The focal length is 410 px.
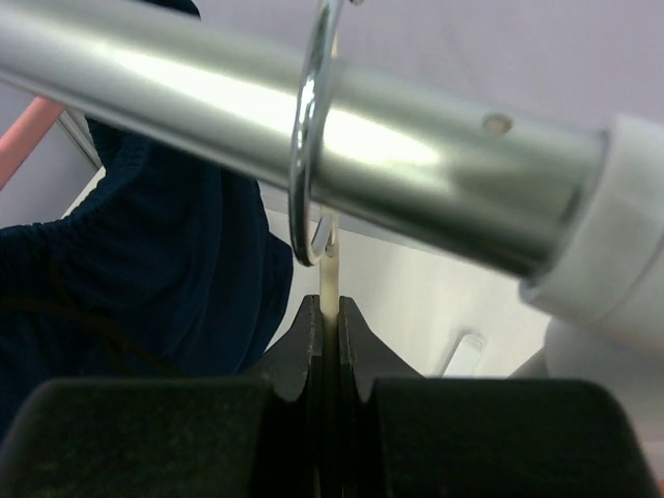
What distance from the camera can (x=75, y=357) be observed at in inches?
8.20

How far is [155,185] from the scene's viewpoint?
0.225m

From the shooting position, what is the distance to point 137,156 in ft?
0.691

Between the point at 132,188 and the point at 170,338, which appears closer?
the point at 132,188

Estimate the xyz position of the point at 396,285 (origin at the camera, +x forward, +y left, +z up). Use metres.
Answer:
(0.569, -0.085, -0.045)

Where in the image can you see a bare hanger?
(329, 273)

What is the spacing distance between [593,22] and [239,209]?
0.314 m

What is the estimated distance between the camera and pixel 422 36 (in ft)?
1.149

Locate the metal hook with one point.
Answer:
(300,156)

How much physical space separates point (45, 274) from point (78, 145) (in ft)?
1.996

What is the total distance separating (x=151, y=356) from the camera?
0.864 ft

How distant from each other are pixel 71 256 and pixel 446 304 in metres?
0.461

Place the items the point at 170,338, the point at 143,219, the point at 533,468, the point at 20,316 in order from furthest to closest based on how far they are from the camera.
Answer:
the point at 170,338
the point at 143,219
the point at 20,316
the point at 533,468

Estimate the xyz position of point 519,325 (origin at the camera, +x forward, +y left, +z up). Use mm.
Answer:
(536, -243, -95)

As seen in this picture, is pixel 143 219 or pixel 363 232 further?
pixel 363 232

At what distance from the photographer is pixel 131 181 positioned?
205mm

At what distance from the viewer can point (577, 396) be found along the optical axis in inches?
1.31

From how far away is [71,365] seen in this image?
206 mm

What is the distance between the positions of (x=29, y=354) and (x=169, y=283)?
0.094 m
